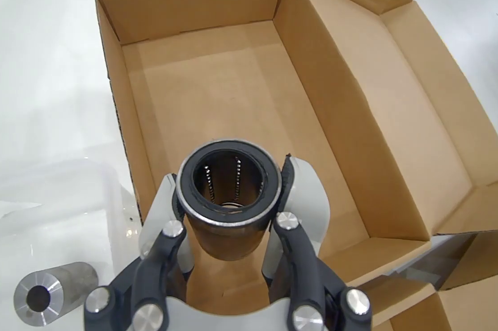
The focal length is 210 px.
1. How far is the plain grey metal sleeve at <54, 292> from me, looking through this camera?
0.142 metres.
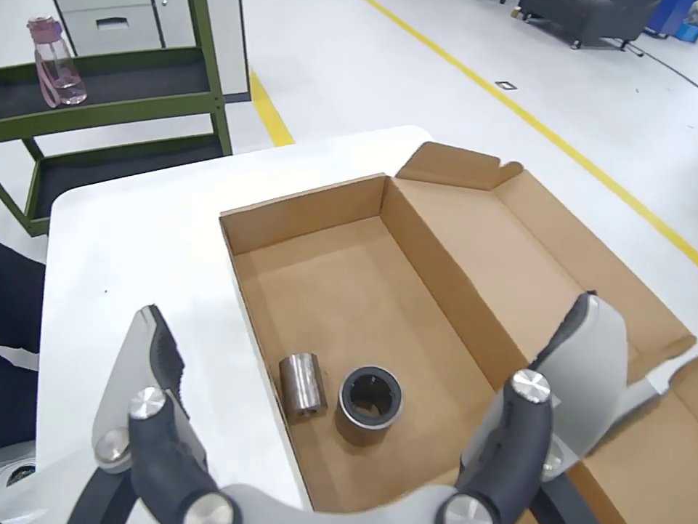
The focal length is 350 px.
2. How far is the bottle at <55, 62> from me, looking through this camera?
0.852 metres.
